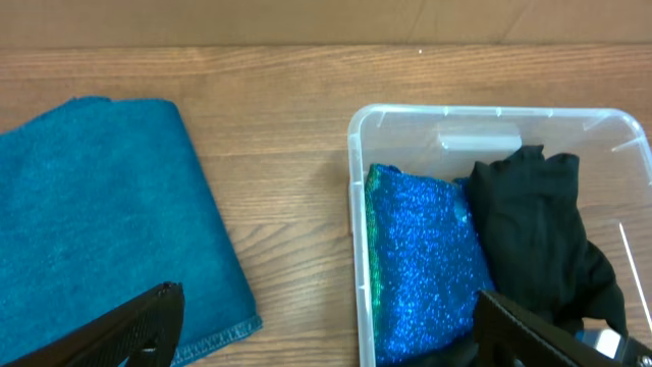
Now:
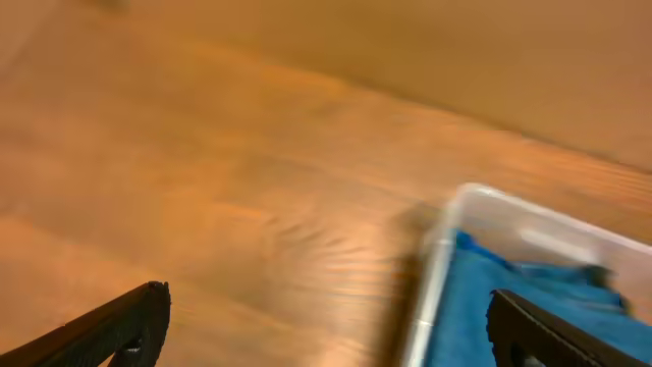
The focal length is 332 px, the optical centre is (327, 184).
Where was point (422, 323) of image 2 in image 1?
[359, 288]
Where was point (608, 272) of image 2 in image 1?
[541, 148]
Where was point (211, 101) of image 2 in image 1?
hidden
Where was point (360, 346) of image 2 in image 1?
[320, 333]
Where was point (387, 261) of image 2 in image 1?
[320, 229]
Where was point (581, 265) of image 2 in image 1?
[512, 153]
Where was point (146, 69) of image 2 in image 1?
out of view
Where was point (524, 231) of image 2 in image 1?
[445, 141]
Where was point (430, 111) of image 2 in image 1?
[312, 51]
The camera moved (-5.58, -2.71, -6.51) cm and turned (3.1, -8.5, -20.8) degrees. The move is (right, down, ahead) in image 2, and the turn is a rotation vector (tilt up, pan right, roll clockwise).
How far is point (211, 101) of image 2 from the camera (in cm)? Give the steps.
Same point in image 1: hidden, so can't triangulate
Depth ≈ 51.6 cm
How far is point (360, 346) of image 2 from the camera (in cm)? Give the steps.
Same point in image 1: (320, 333)
Lens distortion: small
Without the rotation = (320, 333) rotated by (-3.1, 8.5, 20.8) degrees = (312, 350)
Disparity in x = 312 − 360 = -48 px
Pixels from centre = 312 − 327 = -15 px
Depth = (focal length × move right − pixels from centre × move ahead) ÷ disparity = (332 × (-5.58) − (-15) × (-6.51)) ÷ (-48) = (-1852.56 − 97.65) ÷ (-48) = -1950.21 ÷ (-48) = 40.6 cm
